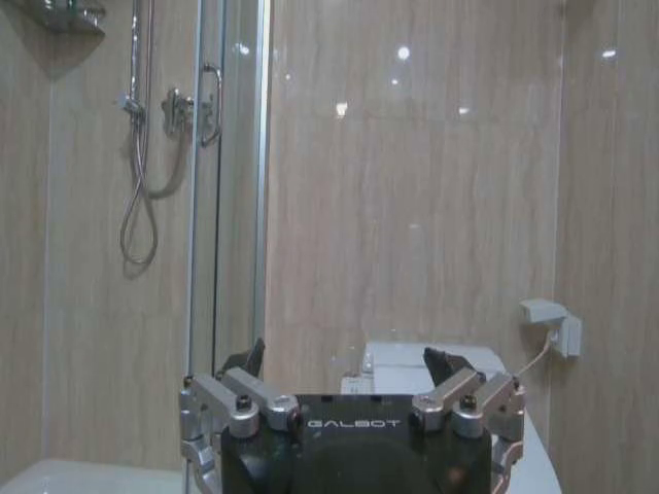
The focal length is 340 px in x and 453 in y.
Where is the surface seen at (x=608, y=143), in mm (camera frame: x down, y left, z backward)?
(-240, -821, -967)

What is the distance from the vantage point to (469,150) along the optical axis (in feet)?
3.914

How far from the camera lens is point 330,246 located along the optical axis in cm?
119.6

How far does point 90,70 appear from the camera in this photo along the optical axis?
1238 millimetres

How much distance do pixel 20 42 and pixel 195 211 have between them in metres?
0.969

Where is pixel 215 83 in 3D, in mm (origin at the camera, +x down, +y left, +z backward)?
(-312, 285, -819)

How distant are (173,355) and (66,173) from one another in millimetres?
657

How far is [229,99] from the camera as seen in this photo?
0.917 metres

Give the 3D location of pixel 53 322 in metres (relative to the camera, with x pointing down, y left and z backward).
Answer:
(0.194, 1.013, -1.203)

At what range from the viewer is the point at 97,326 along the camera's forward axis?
1.193 m

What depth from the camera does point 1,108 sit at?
107.3cm

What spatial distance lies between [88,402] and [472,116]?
1580 millimetres

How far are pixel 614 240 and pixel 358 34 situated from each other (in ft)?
3.128

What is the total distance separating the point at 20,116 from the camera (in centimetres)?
112.3

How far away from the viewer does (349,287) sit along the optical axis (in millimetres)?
1183

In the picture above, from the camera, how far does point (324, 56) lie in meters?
1.229

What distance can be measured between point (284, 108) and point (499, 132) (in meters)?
0.787

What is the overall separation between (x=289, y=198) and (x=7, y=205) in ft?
3.028
